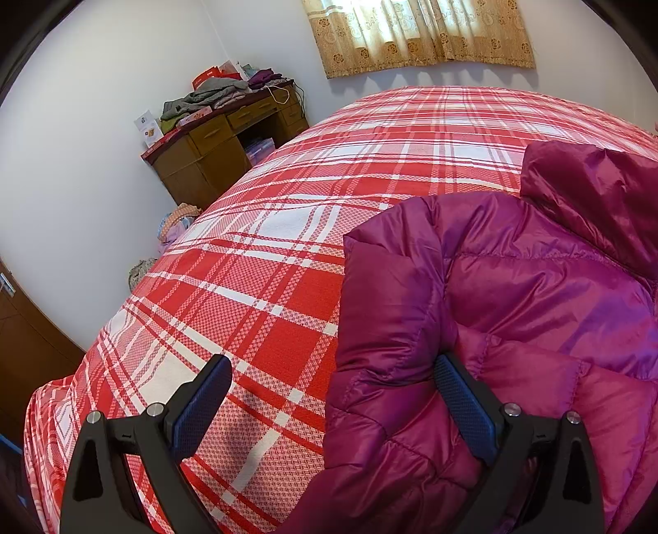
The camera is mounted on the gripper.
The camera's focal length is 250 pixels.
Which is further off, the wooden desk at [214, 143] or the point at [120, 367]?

The wooden desk at [214, 143] is further.

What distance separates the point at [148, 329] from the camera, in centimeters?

About 17.3 centimeters.

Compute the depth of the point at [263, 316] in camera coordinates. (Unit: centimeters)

Its depth is about 14.8 centimeters.

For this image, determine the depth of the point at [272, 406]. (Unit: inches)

It's 4.3 inches away.

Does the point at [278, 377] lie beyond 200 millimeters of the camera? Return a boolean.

false

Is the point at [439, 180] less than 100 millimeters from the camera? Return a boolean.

false

